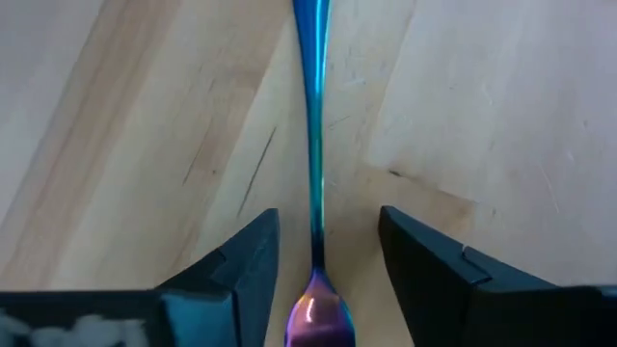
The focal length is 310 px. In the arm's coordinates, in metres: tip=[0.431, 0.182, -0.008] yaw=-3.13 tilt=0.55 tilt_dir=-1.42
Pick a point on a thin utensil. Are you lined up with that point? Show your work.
Thin utensil: pixel (320, 326)
Where the gripper would land: (336, 223)
Error right in the picture ~ -0.005 m
Error up in the picture ~ -0.032 m
Picture right, in the arm's axes = (cos(yaw), sin(yaw)) = (cos(-3.13), sin(-3.13)) = (-1.000, -0.012)
Picture up, in the arm's axes = (-sin(yaw), cos(yaw)) = (0.012, -1.000)
Move = error right * picture right + error up * picture up = -0.005 * (-1.000, -0.012) + (-0.032) * (0.012, -1.000) = (0.005, 0.032) m
New position = tip + move = (0.431, 0.182) + (0.005, 0.032) = (0.436, 0.214) m
Length of the move = sqrt(0.005**2 + 0.032**2) = 0.032 m
Lined up (within 0.02 m)? 0.032 >= 0.02, so no
